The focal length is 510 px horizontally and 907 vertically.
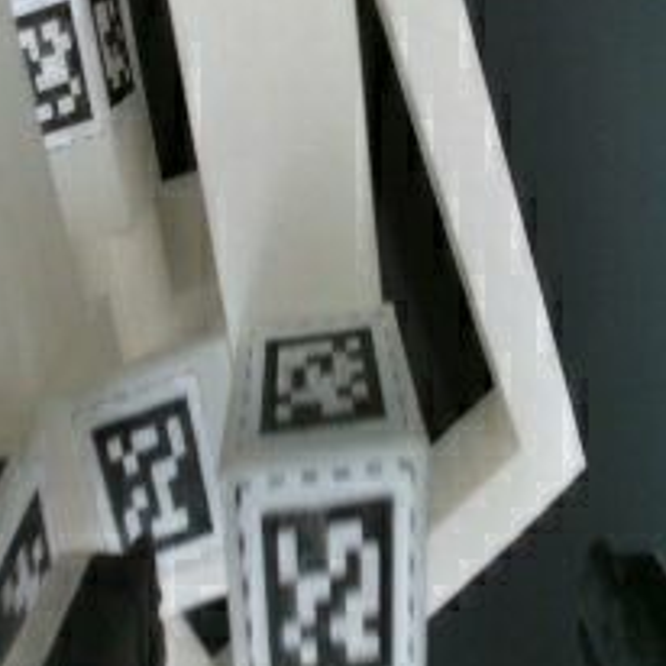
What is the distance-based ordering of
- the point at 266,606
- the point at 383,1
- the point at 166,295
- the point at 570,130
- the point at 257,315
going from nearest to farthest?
1. the point at 266,606
2. the point at 257,315
3. the point at 383,1
4. the point at 166,295
5. the point at 570,130

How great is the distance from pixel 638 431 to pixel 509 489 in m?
0.079

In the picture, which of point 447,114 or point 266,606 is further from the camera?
point 447,114

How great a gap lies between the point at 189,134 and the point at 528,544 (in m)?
0.178

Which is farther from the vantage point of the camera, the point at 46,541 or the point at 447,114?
the point at 447,114

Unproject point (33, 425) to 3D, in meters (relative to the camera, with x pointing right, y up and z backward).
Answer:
(-0.057, -0.010, -0.098)

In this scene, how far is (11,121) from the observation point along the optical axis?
0.097 meters

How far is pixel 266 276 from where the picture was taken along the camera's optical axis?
0.093m

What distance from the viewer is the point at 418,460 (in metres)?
0.070

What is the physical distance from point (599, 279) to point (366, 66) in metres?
0.108

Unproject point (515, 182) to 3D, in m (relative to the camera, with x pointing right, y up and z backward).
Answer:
(0.070, 0.033, -0.197)

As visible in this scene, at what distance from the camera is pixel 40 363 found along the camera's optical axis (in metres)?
0.101

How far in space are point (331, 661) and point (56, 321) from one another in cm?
7.1

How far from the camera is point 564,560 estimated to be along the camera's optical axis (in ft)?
0.781

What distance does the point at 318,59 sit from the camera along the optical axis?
0.085 meters

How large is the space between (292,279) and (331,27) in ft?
0.084

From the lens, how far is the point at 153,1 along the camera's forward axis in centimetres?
17.5

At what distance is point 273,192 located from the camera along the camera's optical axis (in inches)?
3.51

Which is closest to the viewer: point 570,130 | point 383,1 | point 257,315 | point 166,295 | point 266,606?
point 266,606

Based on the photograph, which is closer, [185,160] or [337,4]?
[337,4]

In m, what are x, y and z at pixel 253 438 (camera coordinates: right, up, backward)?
(-0.011, -0.008, -0.073)

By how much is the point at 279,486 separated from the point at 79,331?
6.8 cm

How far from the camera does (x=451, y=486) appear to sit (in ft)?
0.644
